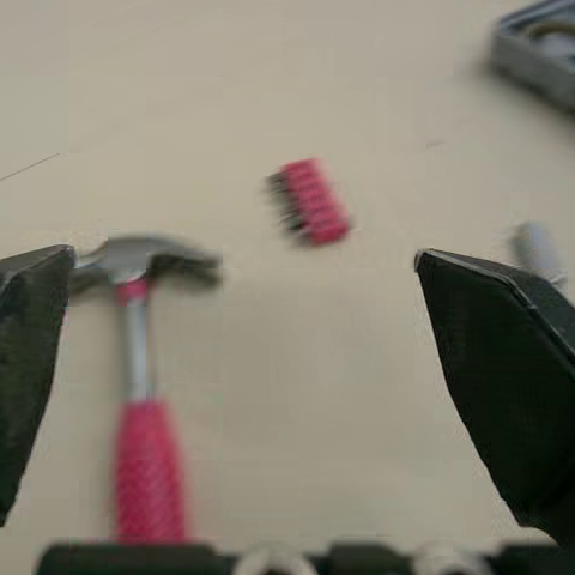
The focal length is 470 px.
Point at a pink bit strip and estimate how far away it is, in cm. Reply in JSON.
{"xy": [308, 203], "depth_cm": 22.1}
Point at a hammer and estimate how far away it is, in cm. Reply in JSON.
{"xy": [137, 397], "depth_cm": 17.0}
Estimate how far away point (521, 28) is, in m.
0.262
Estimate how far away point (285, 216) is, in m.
0.228
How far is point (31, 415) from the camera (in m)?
0.074
